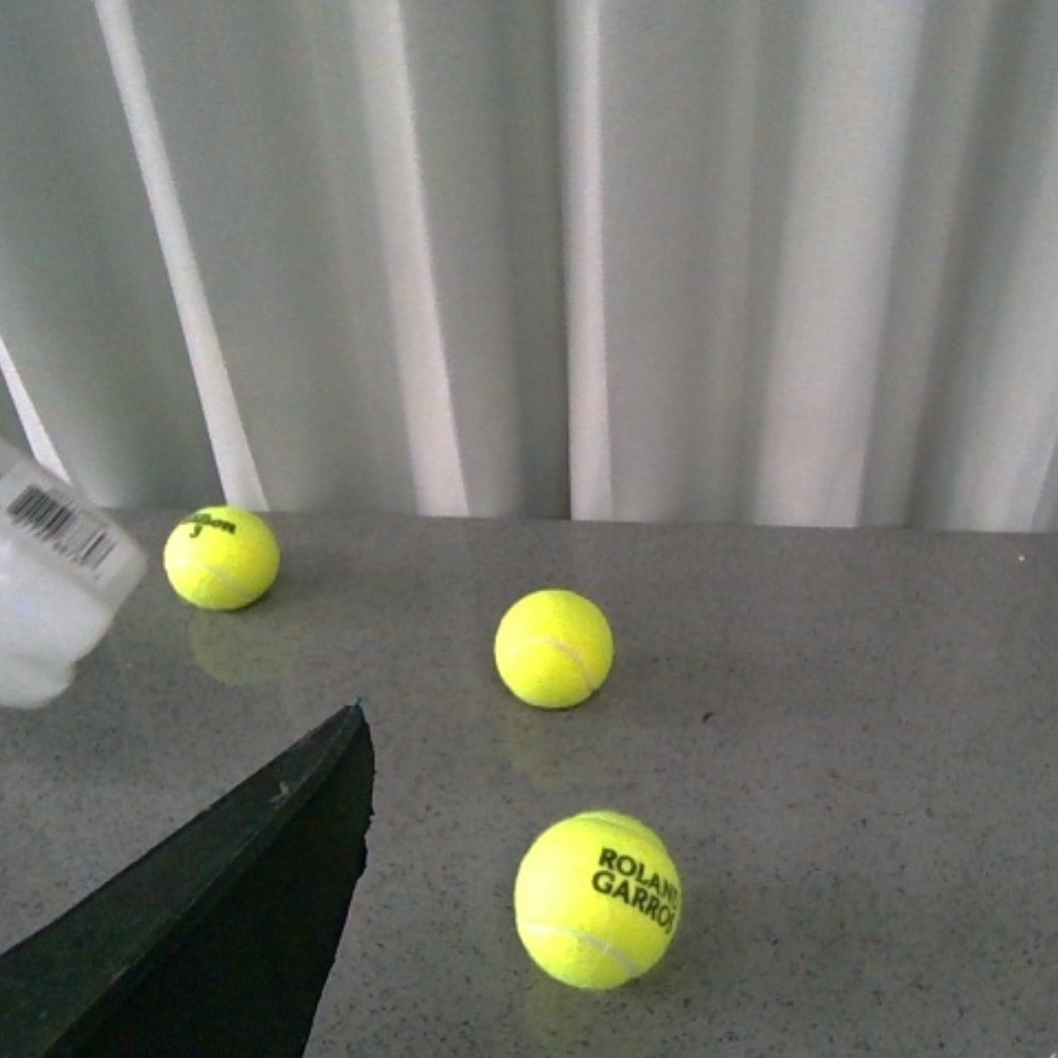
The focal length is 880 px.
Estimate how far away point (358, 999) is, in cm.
35.6
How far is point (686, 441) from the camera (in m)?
0.709
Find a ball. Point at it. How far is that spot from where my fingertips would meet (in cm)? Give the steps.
Where the fingertips would meet: at (722, 736), depth ≈ 10.0 cm
Ball: at (596, 882), depth ≈ 33.2 cm
Ahead = object depth - fingertip depth = 33.2 - 10.0 = 23.2 cm
Right of the fingertips ≈ -3.0 cm
Down from the fingertips ≈ 10.8 cm
Distance = √(ahead² + right² + down²) = √(23.2² + (-3.0)² + 10.8²) = 25.8 cm
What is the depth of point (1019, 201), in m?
0.614
